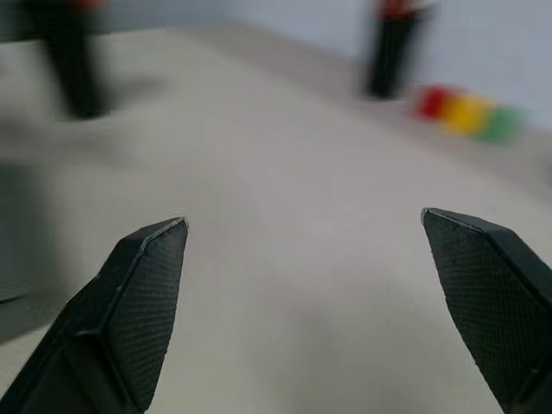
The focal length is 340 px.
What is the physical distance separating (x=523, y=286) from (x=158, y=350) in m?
0.076

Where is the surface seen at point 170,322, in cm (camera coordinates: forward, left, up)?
(8.5, 2.5, -2.9)

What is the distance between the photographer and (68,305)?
60mm

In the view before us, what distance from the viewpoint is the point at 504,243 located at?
0.071 metres

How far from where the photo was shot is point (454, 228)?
85 mm

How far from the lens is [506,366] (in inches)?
2.61

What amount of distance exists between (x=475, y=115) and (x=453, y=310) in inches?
17.35

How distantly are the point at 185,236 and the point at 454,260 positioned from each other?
0.245 ft

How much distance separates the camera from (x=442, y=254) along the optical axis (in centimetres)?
9.2

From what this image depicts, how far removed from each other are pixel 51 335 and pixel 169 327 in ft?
0.103

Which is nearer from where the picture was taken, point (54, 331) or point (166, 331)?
point (54, 331)

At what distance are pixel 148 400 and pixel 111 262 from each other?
0.100ft

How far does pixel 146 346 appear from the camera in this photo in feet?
0.230

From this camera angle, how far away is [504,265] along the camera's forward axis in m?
0.067

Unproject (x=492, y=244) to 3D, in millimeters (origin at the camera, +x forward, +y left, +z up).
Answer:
(71, -47, -8)

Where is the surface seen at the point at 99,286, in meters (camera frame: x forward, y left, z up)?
(0.063, 0.032, -0.015)

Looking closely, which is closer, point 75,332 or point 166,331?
point 75,332

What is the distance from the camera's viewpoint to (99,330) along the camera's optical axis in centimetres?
5.6

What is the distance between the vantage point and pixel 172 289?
8.8cm

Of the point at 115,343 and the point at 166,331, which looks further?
the point at 166,331

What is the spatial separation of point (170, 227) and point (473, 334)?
0.077 meters
